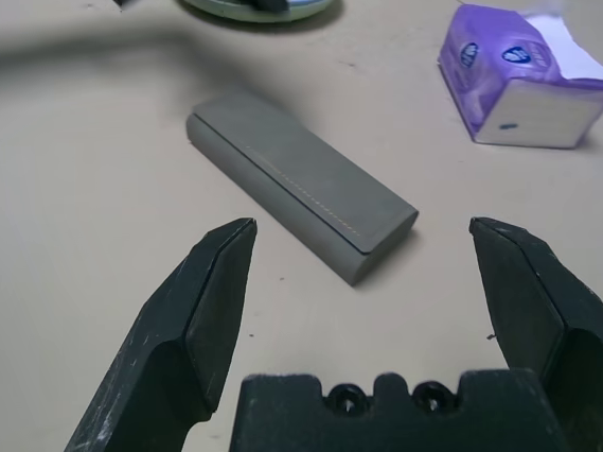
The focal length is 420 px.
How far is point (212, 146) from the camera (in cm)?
26.7
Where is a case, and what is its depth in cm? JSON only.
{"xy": [303, 184], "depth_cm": 23.9}
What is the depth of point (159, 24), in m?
0.38
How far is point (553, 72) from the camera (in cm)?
29.7
